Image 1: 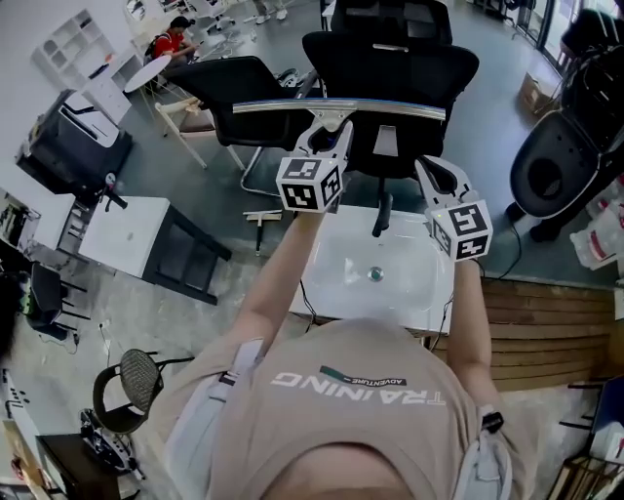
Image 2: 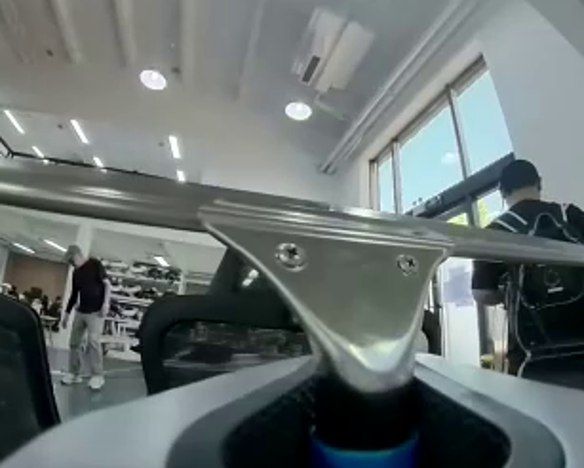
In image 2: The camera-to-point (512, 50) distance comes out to 2.23 m.
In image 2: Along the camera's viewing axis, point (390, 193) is 5.07 m out.
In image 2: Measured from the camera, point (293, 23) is 4.19 m away.
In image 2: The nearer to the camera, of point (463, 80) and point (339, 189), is point (463, 80).
